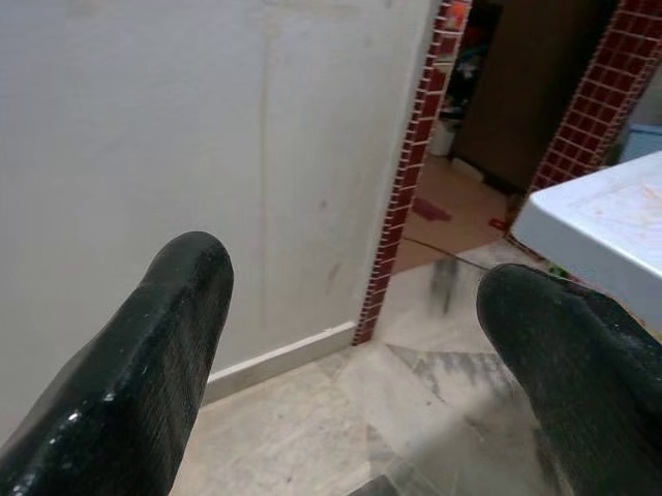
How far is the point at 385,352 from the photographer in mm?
1111

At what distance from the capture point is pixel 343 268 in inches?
37.04

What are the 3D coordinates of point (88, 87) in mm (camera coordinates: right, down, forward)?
(-291, -195, 494)

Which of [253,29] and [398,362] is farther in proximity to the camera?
[398,362]

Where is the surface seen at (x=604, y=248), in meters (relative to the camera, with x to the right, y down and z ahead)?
(0.226, -0.002, 0.347)

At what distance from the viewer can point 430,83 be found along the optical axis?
741 mm

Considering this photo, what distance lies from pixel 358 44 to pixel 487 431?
86.4 centimetres

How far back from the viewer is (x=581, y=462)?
70 mm

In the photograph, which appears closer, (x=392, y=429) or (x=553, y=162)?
(x=392, y=429)

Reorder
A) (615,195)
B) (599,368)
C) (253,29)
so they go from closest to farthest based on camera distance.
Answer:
(599,368), (615,195), (253,29)

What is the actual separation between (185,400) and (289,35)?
1.999 ft

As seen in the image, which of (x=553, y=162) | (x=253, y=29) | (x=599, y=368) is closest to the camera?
(x=599, y=368)

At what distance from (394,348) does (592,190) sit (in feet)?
2.53

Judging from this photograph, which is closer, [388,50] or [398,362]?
[388,50]

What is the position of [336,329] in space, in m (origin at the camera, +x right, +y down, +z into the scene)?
(0.007, 0.197, 1.050)

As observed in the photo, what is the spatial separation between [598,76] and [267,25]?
3.772 feet

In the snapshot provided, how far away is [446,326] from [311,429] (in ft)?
1.67

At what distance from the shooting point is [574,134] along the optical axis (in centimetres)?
133.5

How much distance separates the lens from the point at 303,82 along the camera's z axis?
63.6cm

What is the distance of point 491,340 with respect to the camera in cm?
10.2

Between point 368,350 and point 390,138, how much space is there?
1.856ft

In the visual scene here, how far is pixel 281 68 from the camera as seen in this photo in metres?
0.61

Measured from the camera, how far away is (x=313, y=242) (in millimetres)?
851
